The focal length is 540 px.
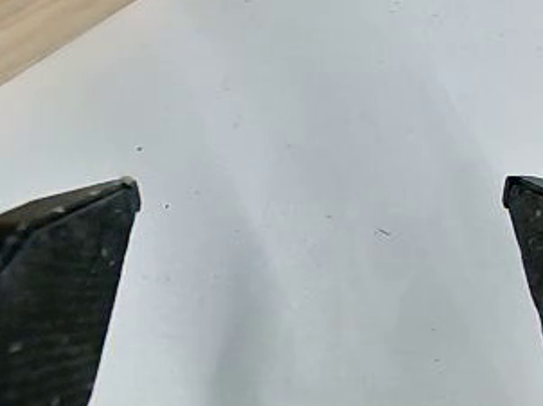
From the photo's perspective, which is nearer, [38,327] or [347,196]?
[38,327]

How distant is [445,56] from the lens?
0.502ft

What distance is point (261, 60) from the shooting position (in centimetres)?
16.0

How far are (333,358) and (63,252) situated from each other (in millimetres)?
78

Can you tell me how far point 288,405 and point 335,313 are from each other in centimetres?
2.4

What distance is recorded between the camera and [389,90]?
0.15 meters

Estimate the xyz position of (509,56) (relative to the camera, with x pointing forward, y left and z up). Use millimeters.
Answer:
(151, -69, 42)

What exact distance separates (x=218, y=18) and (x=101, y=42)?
3.6 centimetres

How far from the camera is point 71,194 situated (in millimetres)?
91

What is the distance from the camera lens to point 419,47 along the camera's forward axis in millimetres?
155

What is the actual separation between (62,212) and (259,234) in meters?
0.07

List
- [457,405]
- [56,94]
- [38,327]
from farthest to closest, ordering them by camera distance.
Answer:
[56,94] > [457,405] > [38,327]

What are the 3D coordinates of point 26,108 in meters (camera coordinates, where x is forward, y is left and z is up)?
(0.166, 0.072, 0.028)

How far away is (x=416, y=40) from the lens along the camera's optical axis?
6.14 inches

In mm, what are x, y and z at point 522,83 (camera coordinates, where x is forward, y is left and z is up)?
(148, -71, 34)

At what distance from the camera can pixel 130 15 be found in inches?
6.68

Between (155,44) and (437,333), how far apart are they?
0.377 ft

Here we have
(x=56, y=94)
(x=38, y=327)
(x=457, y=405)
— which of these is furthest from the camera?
(x=56, y=94)

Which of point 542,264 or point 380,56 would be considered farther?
point 380,56

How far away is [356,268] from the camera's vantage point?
0.14 m

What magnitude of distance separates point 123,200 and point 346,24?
3.76 inches

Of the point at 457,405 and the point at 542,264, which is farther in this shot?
the point at 457,405

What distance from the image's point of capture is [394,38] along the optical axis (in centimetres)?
15.7
